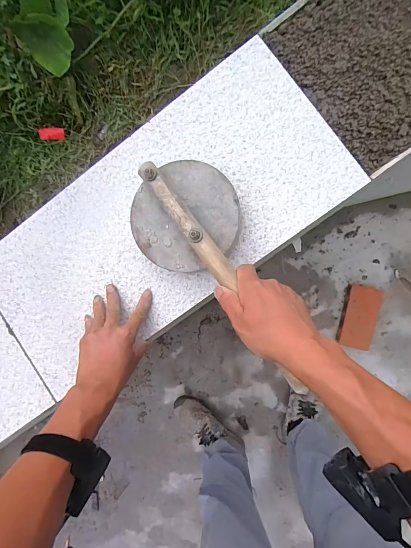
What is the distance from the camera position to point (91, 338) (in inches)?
17.14

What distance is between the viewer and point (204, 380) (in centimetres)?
106.9

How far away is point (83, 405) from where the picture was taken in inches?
14.31

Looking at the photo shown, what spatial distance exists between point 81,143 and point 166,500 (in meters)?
1.387

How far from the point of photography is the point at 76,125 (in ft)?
4.430

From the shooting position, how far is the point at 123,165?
1.656 ft

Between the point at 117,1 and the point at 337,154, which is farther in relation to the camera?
the point at 117,1

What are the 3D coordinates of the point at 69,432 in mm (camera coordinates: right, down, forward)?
(-141, 164, 336)

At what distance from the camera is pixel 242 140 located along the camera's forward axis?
19.05 inches

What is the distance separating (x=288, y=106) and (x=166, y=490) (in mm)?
1166

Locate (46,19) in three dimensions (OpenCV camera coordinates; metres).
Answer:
(-0.530, -0.847, 1.081)

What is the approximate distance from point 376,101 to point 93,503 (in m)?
1.405

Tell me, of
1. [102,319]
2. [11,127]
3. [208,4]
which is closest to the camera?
[102,319]

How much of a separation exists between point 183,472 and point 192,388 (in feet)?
0.917

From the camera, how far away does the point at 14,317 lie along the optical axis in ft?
1.724

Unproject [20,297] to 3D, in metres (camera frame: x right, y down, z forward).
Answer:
(-0.299, 0.038, 0.524)

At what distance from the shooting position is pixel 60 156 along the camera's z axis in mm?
1358

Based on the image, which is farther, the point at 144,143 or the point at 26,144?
the point at 26,144

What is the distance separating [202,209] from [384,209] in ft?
2.641

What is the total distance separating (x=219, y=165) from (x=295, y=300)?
0.242m

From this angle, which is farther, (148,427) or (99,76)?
(99,76)

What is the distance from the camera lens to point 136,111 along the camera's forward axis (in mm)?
1305

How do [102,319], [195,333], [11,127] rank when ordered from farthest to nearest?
[11,127]
[195,333]
[102,319]
